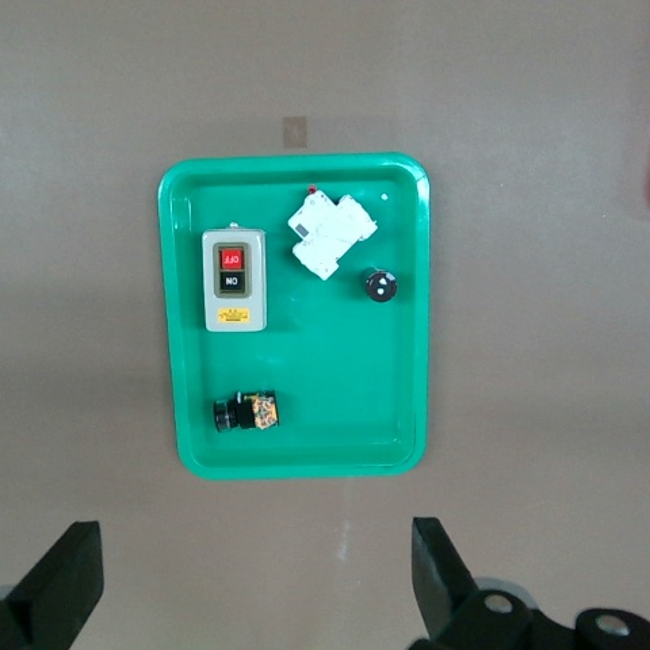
Robot, is the yellow label under 0.64 m from your finger tips? (Y/N)
Y
